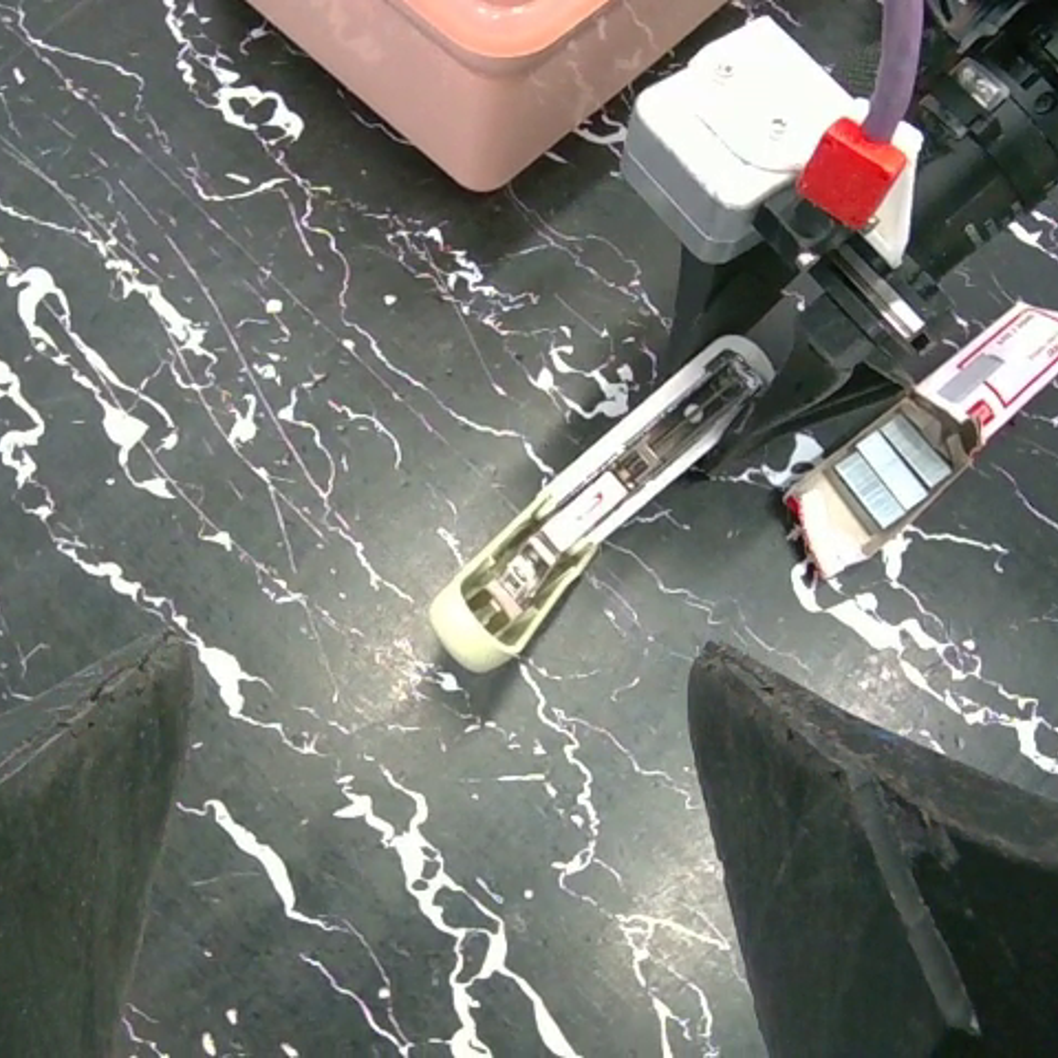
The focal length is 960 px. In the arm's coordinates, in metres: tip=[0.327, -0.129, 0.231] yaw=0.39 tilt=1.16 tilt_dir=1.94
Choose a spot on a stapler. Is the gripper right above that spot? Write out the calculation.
Stapler: at (611, 499)
Spot straight below the gripper: (416, 744)
Error right in the image ≈ 0.069 m
Error up in the image ≈ 0.085 m
Image right, in the arm's axes = (cos(yaw), sin(yaw)) = (cos(0.39), sin(0.39)) = (0.925, 0.380)
Image up, in the arm's axes = (-sin(yaw), cos(yaw)) = (-0.380, 0.925)
Move = error right × image right + error up × image up = 0.069 × (0.925, 0.380) + 0.085 × (-0.380, 0.925) = (0.032, 0.105) m
Target = tip + move = (0.327, -0.129) + (0.032, 0.105) = (0.359, -0.024) m
Length of the move = √(0.032² + 0.105²) = 0.110 m
Lined up (within 0.02 m)? 0.110 ≥ 0.02, so no
